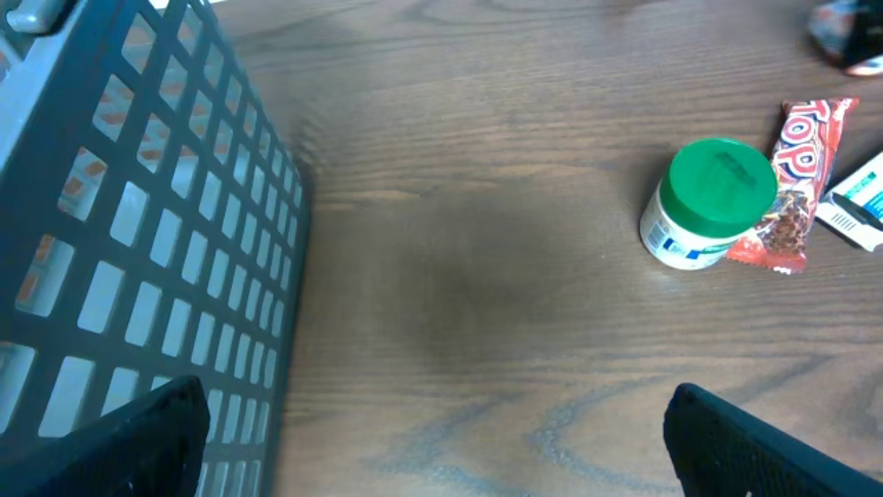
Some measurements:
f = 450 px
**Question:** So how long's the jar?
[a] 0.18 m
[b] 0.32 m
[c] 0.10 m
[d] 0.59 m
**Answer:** [c]

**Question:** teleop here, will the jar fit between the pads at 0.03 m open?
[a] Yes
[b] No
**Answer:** [b]

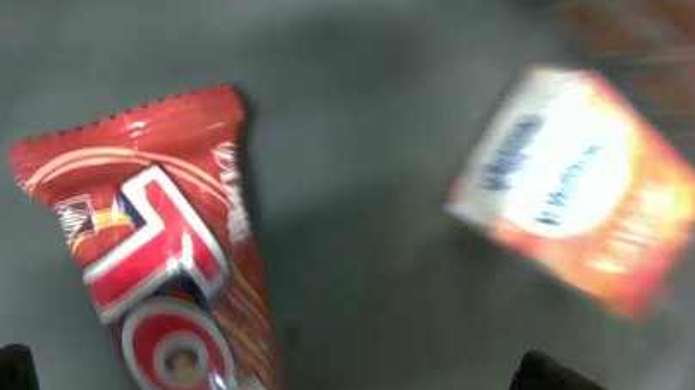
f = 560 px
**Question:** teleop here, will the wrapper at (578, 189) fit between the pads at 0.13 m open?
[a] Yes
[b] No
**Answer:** [a]

